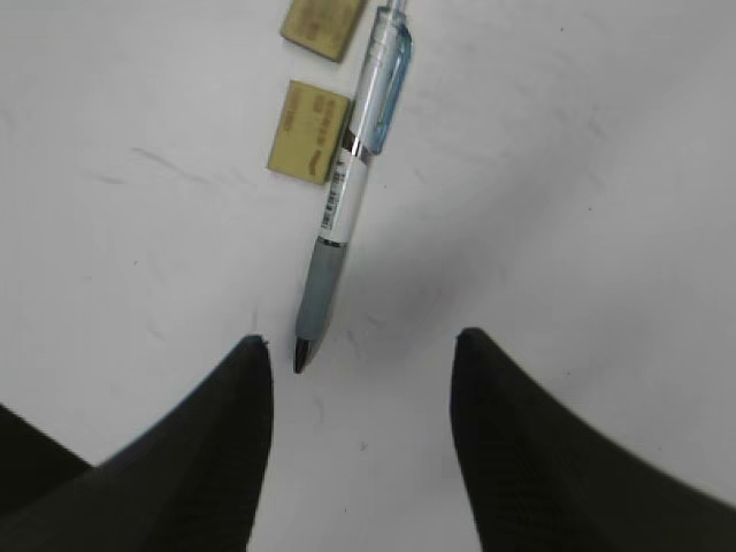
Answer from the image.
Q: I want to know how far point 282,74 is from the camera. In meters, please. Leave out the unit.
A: 0.192
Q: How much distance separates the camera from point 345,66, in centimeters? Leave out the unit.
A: 19.2
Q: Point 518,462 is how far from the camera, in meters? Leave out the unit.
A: 0.080
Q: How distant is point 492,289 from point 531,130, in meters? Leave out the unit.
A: 0.059
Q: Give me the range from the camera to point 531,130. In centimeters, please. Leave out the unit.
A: 19.7
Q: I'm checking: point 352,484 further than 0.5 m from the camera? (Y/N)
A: N.
